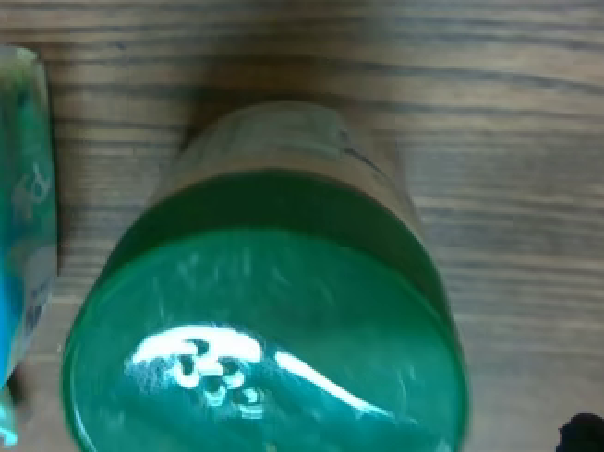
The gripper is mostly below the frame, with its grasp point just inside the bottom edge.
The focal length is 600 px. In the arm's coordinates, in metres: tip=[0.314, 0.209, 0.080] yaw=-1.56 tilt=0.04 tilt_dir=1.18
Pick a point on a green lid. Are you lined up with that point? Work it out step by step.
Green lid: at (266, 380)
Where the gripper would land: (270, 432)
Offset right in the picture: about 0.000 m
Offset up in the picture: about 0.010 m
Picture right, in the arm's axes = (cos(yaw), sin(yaw)) = (cos(-1.56), sin(-1.56)) = (0.011, -1.000)
Picture up, in the arm's axes = (-sin(yaw), cos(yaw)) = (1.000, 0.011)
Move = offset right * picture right + offset up * picture up = 0.000 * (0.011, -1.000) + 0.010 * (1.000, 0.011) = (0.010, 0.000) m
Goal = tip + move = (0.314, 0.209) + (0.010, 0.000) = (0.324, 0.209) m
Length of the move = sqrt(0.010^2 + 0.000^2) = 0.010 m
Lined up (within 0.02 m)? 0.010 < 0.02, so yes
